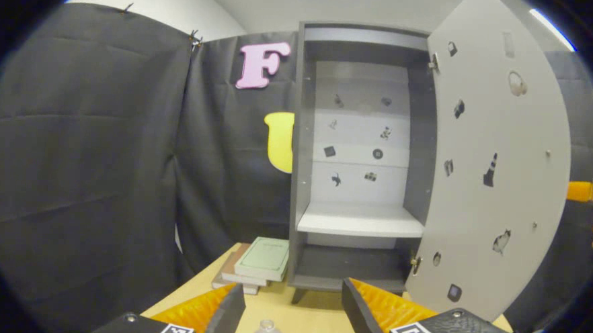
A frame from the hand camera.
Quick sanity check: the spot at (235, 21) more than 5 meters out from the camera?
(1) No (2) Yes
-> (1) No
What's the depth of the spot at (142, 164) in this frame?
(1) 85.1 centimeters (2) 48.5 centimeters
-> (1) 85.1 centimeters
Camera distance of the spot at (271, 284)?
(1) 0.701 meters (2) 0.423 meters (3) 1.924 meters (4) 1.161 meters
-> (1) 0.701 meters
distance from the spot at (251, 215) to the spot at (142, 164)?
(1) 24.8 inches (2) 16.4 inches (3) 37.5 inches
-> (1) 24.8 inches
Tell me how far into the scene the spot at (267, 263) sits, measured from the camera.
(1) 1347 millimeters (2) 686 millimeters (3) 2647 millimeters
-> (2) 686 millimeters
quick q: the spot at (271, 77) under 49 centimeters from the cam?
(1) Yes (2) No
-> (2) No
